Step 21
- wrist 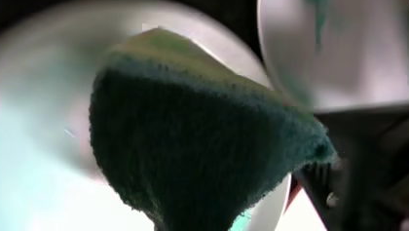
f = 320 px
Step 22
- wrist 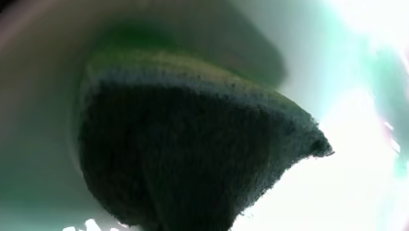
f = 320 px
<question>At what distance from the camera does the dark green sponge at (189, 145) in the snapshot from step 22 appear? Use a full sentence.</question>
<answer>The range from the camera to the dark green sponge at (189, 145) in the snapshot from step 22 is 8.0 cm.</answer>
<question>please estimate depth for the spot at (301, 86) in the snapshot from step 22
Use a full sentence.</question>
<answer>The distance from the camera to the spot at (301, 86) in the snapshot from step 22 is 10.7 cm.</answer>
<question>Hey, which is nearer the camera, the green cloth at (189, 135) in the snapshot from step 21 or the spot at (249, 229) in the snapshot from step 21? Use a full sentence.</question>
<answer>Between the green cloth at (189, 135) in the snapshot from step 21 and the spot at (249, 229) in the snapshot from step 21, the one more in the foreground is the green cloth at (189, 135) in the snapshot from step 21.</answer>
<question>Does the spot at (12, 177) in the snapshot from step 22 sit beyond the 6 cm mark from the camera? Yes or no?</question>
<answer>Yes.</answer>
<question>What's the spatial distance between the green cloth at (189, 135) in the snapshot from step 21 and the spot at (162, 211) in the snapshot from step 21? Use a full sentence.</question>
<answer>The segment joining the green cloth at (189, 135) in the snapshot from step 21 and the spot at (162, 211) in the snapshot from step 21 has a length of 2.1 cm.</answer>
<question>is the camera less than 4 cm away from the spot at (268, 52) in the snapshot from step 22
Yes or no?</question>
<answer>No.</answer>
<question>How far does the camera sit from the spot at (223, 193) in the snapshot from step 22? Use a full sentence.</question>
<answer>The spot at (223, 193) in the snapshot from step 22 lies at roughly 8.1 cm from the camera.</answer>
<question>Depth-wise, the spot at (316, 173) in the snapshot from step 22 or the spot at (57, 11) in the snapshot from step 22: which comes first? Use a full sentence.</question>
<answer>Of the spot at (316, 173) in the snapshot from step 22 and the spot at (57, 11) in the snapshot from step 22, the camera is closer to the spot at (57, 11) in the snapshot from step 22.</answer>
